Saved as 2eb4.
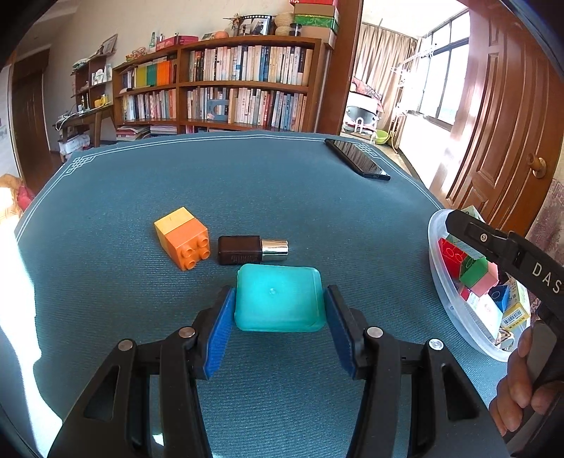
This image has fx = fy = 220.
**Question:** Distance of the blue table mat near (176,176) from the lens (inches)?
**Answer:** 10.8 inches.

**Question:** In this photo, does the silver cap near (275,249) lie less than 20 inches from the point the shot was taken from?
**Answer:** Yes.

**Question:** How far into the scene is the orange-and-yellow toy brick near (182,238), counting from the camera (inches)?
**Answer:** 6.1 inches.

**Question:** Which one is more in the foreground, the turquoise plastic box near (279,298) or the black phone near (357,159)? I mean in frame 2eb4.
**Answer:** The turquoise plastic box.

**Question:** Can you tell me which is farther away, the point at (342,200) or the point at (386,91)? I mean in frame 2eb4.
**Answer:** The point at (386,91).

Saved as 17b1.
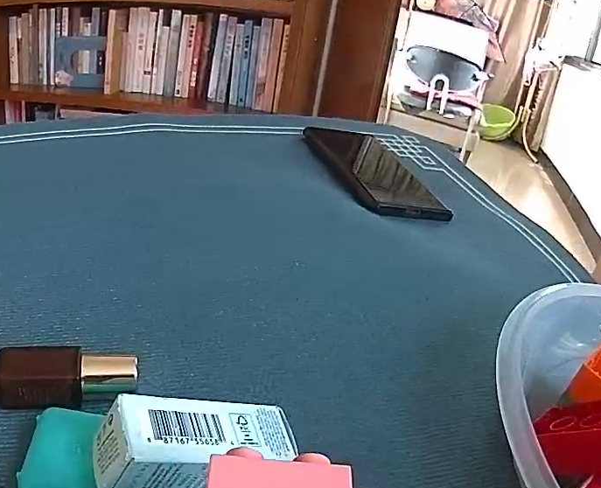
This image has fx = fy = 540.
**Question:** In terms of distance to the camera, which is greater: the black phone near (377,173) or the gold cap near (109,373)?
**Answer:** The black phone.

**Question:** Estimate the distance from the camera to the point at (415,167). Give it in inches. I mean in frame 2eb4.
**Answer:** 107.9 inches.

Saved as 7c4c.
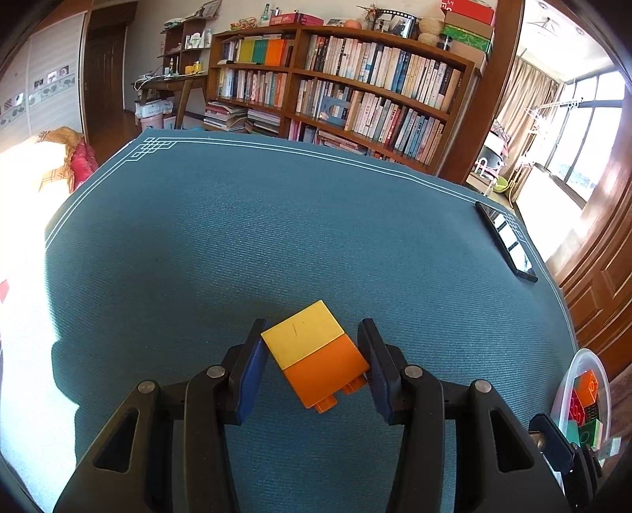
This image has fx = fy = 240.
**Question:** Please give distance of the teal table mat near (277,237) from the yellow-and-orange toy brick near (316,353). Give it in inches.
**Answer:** 5.2 inches.

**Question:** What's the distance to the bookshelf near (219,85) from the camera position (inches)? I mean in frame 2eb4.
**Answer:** 37.8 inches.

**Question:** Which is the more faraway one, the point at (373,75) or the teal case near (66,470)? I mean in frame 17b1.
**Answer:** The point at (373,75).

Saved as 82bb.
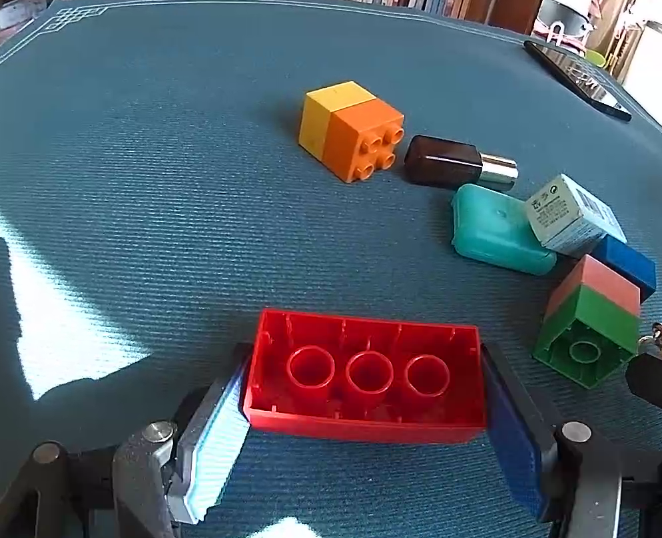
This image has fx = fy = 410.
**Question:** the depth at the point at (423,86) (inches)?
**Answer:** 11.0 inches.

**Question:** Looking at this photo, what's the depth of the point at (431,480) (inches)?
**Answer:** 4.4 inches.

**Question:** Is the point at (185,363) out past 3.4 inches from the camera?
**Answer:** Yes.

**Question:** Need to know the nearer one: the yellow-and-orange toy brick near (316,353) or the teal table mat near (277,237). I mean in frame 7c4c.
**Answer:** The yellow-and-orange toy brick.

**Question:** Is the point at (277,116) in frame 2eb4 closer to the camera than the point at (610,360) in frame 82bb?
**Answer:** No.

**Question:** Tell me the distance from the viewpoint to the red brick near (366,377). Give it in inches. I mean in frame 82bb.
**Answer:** 4.2 inches.

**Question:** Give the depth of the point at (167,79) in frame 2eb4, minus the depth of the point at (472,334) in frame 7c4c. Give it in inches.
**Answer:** 33.0 inches.

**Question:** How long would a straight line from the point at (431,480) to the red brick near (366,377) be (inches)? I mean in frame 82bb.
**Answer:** 1.7 inches.

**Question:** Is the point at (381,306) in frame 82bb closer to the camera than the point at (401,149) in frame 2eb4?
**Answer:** Yes.

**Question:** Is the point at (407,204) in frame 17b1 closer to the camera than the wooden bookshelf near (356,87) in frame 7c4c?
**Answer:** Yes.

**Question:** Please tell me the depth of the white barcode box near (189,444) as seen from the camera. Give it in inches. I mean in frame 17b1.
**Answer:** 5.9 inches.

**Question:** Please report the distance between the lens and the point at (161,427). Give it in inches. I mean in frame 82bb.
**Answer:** 3.1 inches.

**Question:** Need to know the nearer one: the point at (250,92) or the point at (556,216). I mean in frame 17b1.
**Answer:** The point at (250,92).

